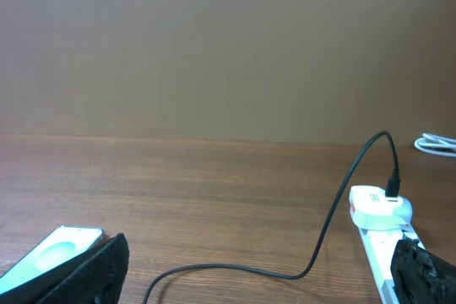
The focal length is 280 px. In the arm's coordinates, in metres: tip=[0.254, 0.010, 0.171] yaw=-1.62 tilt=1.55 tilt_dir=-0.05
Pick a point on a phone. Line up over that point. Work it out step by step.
Phone: pixel (51, 252)
Where the gripper would land: below the image
Error right in the image ≈ -0.248 m
Error up in the image ≈ 0.167 m
Image right, in the arm's axes = (cos(yaw), sin(yaw)) = (cos(-1.62), sin(-1.62)) = (-0.049, -0.999)
Image up, in the arm's axes = (-sin(yaw), cos(yaw)) = (0.999, -0.049)
Move = error right × image right + error up × image up = -0.248 × (-0.049, -0.999) + 0.167 × (0.999, -0.049) = (0.179, 0.240) m
New position = tip + move = (0.254, 0.010) + (0.179, 0.240) = (0.433, 0.250) m
Distance to move = √(0.179² + 0.240²) = 0.299 m
Lined up before the move (within 0.02 m)? 0.299 ≥ 0.02, so no
